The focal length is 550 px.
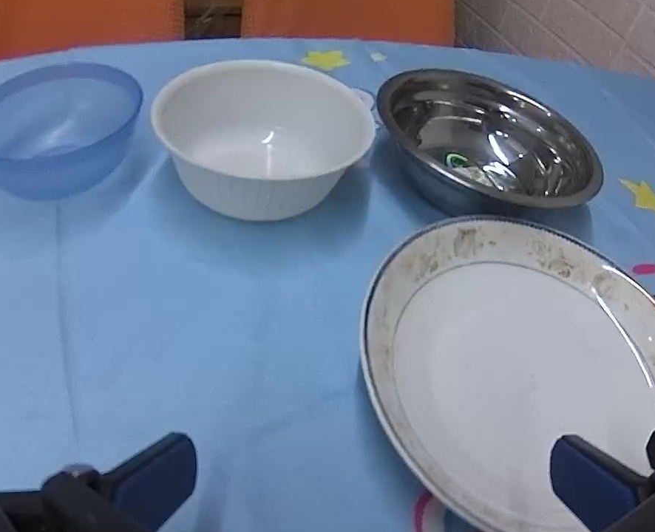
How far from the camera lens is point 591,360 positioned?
0.836ft

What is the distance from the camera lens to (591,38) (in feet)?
2.498

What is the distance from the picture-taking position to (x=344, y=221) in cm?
29.9

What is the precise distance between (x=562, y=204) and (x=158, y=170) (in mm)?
224

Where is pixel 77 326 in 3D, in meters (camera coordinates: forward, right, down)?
(0.224, -0.111, 0.025)

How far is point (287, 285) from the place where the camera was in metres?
0.261

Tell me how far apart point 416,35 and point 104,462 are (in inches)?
35.11

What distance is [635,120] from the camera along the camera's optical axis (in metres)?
0.484

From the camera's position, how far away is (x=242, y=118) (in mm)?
316

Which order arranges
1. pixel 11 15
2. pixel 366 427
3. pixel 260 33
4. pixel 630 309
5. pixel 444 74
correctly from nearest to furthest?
pixel 366 427 < pixel 630 309 < pixel 444 74 < pixel 11 15 < pixel 260 33

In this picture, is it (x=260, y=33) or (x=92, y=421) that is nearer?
(x=92, y=421)

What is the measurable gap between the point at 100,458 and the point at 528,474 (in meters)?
0.173

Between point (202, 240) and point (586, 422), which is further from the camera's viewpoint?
point (202, 240)

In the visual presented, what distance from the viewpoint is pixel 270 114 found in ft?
1.048

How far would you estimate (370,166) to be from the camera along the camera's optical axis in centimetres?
33.6

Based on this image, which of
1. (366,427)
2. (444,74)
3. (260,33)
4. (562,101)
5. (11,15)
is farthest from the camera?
(260,33)

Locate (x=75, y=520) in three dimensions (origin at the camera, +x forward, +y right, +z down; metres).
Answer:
(0.076, -0.042, 0.040)

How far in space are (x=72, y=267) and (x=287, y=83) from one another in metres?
0.160

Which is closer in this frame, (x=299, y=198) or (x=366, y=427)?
(x=366, y=427)

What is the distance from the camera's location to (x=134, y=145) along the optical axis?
0.315 m

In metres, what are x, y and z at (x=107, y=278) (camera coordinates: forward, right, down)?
(0.245, -0.103, 0.004)

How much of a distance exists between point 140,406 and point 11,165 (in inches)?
5.18

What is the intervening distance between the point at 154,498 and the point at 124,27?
2.483ft
